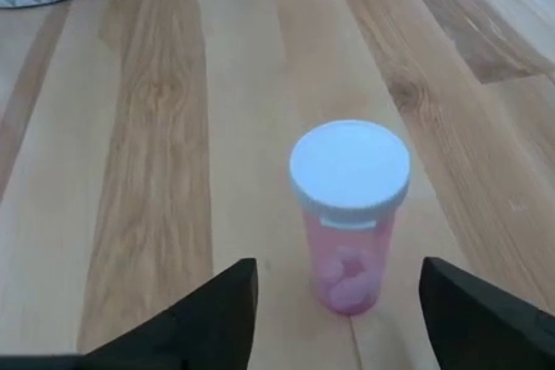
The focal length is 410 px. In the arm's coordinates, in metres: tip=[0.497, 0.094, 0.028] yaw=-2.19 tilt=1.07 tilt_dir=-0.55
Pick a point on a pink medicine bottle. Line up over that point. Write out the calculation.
Pink medicine bottle: at (347, 217)
Where the gripper would land: (341, 274)
Gap right in the picture ≈ 0.002 m
Gap up in the picture ≈ -0.002 m
Picture right, in the arm's axes = (cos(yaw), sin(yaw)) = (cos(-2.19), sin(-2.19)) = (-0.580, -0.814)
Picture up, in the arm's axes = (-sin(yaw), cos(yaw)) = (0.814, -0.580)
Move = gap right × picture right + gap up × picture up = 0.002 × (-0.580, -0.814) + (-0.002) × (0.814, -0.580) = (-0.003, 0.000) m
New position = tip + move = (0.497, 0.094) + (-0.003, 0.000) = (0.494, 0.094) m
Distance to move = √((-0.003)² + 0.000²) = 0.003 m
Lined up before moving (within 0.02 m)? 0.003 < 0.02, so yes
